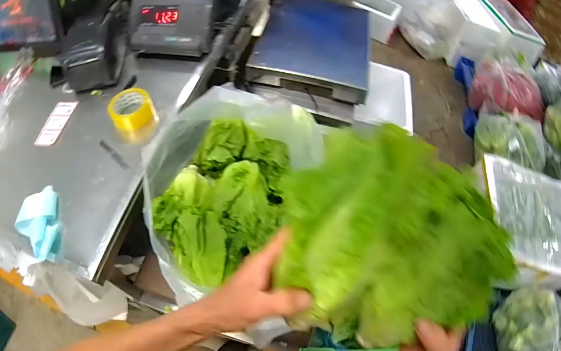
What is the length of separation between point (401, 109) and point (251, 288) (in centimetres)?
149.9

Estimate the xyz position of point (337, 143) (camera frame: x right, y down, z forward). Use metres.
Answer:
(0.050, -0.028, 0.291)

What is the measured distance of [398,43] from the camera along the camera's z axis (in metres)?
2.298

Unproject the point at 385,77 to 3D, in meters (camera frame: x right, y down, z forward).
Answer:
(0.559, -0.515, 1.685)

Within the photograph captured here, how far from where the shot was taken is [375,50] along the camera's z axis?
2.242m

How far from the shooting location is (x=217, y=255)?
57.6 cm

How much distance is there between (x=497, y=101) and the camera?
5.131ft

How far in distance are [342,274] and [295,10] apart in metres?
1.491

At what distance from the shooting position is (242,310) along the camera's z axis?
280 millimetres

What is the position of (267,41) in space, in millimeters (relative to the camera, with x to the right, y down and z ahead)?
(-38, -546, 1323)

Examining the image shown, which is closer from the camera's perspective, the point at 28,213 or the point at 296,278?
the point at 296,278

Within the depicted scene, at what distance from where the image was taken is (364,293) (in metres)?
0.304

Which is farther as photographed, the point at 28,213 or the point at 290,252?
the point at 28,213

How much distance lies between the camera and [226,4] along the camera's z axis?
976 millimetres

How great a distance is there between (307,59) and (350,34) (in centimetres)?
31.2

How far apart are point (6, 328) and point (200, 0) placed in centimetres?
157.8

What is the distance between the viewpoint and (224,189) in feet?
2.276

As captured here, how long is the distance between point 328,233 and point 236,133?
0.543 meters

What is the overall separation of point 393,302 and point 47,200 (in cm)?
70.9

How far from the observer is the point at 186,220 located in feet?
1.914
